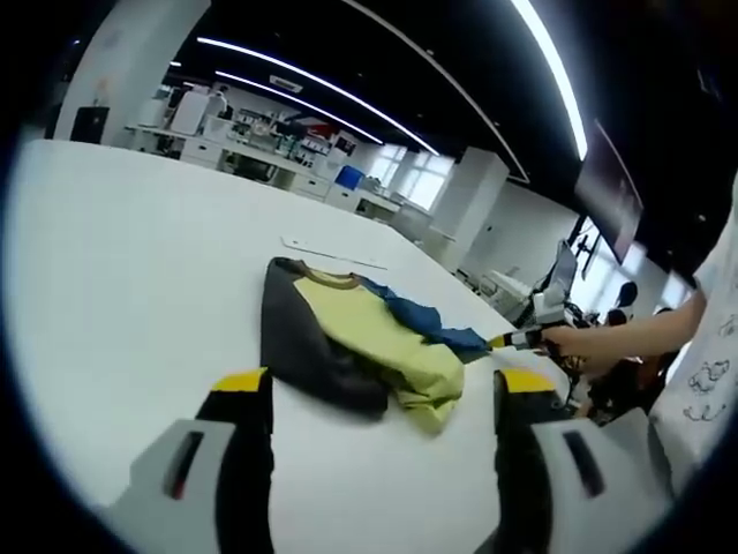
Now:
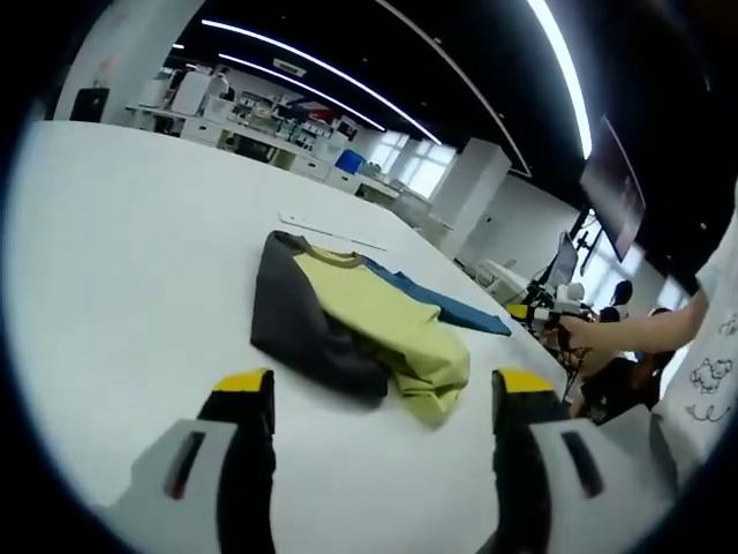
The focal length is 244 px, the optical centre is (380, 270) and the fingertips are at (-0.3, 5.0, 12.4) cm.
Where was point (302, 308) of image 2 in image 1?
[306, 333]
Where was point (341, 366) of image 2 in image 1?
[345, 386]
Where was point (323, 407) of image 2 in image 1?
[327, 423]
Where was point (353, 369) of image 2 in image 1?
[356, 388]
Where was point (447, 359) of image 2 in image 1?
[442, 373]
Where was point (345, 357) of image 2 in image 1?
[348, 377]
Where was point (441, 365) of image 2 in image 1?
[436, 379]
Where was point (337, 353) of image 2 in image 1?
[340, 374]
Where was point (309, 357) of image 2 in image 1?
[315, 379]
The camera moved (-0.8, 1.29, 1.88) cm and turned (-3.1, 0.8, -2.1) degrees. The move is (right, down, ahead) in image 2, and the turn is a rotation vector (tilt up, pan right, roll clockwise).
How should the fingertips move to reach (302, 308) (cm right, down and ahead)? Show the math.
Match in image 1: (306, 333)
Lens distortion: small
Without the rotation = (306, 333) rotated by (3.1, -0.8, 2.1) degrees = (301, 317)
Shift in y = 317 − 308 = 9 px, too small to triangulate
Depth by eye ≈ 21.3 cm
Right of the camera ≈ -7.1 cm
Down from the camera ≈ 3.5 cm
From the fingertips = (right, down, depth) − fingertips = (-7.1, 3.5, 21.3) − (-0.3, 5.0, 12.4) = (-6.8, -1.5, 8.9) cm
Would closing now pinch that exact spot? no
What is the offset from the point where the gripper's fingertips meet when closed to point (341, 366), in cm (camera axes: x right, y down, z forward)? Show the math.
Match in image 1: (345, 386)
Lens distortion: small
Without the rotation = (345, 386) rotated by (3.1, -0.8, 2.1) degrees = (338, 369)
Shift in x = 338 − 341 = -3 px, too small to triangulate
Depth by eye ≈ 18.6 cm
Right of the camera ≈ -3.1 cm
Down from the camera ≈ 7.9 cm
From the fingertips = (right, down, depth) − fingertips = (-3.1, 7.9, 18.6) − (-0.3, 5.0, 12.4) = (-2.8, 2.9, 6.2) cm
Would closing now pinch that exact spot? no
